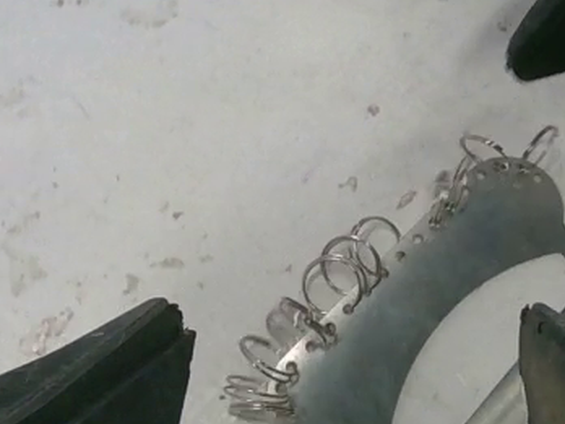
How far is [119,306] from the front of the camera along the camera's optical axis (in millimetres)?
274

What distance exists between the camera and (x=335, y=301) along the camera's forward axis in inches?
10.64

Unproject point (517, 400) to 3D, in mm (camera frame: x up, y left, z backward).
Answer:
(-70, -87, -250)

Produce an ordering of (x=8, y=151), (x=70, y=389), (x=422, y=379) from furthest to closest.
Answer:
1. (x=8, y=151)
2. (x=422, y=379)
3. (x=70, y=389)

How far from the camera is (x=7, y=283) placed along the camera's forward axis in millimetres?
281

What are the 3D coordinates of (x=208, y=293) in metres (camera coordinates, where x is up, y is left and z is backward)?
(-0.031, 0.027, -0.275)

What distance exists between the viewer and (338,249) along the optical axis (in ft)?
0.917

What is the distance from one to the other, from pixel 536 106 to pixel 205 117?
145mm

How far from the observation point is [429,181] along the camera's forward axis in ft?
0.950

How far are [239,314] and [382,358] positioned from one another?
0.186 ft

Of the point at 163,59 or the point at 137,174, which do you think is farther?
the point at 163,59

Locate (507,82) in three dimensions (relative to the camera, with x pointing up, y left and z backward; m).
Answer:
(0.059, -0.101, -0.308)

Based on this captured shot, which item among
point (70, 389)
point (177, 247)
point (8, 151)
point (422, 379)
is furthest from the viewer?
point (8, 151)

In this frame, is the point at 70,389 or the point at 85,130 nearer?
the point at 70,389

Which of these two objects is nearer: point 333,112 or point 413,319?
point 413,319

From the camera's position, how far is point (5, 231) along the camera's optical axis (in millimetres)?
290

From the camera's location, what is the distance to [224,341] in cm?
26.6

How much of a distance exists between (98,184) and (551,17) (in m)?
0.194

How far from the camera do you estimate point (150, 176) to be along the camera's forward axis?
297mm

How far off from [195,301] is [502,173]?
13.6 cm

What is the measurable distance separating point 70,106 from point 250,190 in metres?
0.087

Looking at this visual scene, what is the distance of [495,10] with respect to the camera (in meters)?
0.325

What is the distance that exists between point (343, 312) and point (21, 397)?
183 mm
